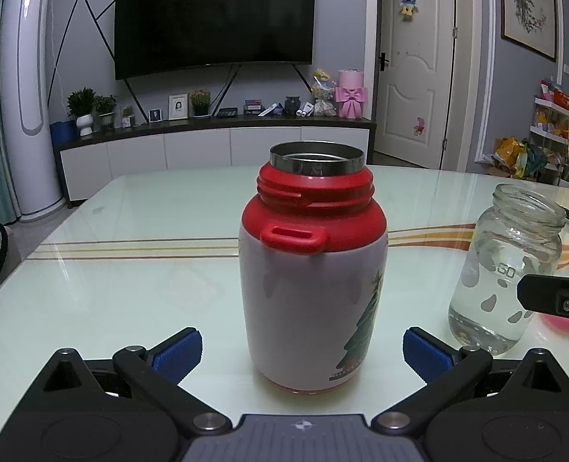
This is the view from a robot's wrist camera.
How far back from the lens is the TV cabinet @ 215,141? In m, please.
~1.548 meters
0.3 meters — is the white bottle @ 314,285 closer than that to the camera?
yes
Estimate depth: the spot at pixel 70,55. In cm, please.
~146.9 centimeters
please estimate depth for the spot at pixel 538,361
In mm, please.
~67 millimeters
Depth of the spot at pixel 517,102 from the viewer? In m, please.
~1.654 meters
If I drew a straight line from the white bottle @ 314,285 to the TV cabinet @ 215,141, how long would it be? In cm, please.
~154.3 centimeters
